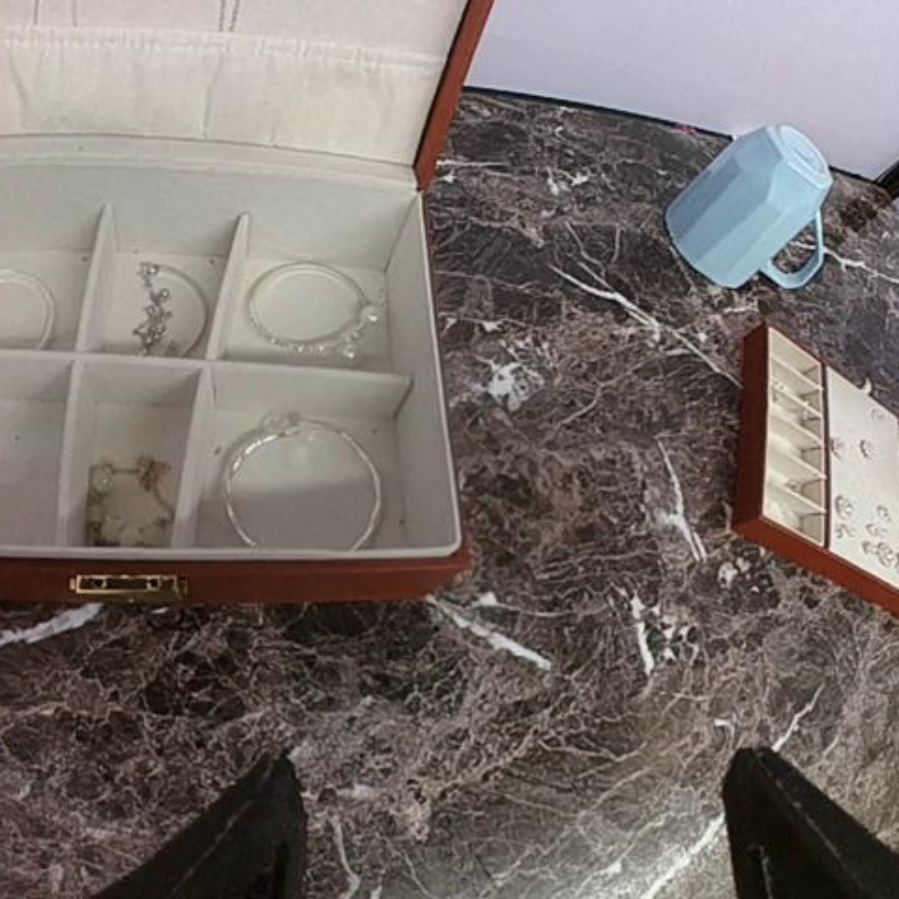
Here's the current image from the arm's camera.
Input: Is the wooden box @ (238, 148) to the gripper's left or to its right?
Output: Left.
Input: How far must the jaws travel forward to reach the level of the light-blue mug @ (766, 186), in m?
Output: About 0.345 m.
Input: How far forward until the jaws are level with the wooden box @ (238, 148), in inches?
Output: About 8.5 in.
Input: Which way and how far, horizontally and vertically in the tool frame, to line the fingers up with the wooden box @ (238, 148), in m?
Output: Left 0.120 m; up 0.110 m.
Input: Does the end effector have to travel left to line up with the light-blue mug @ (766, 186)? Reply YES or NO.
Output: NO.
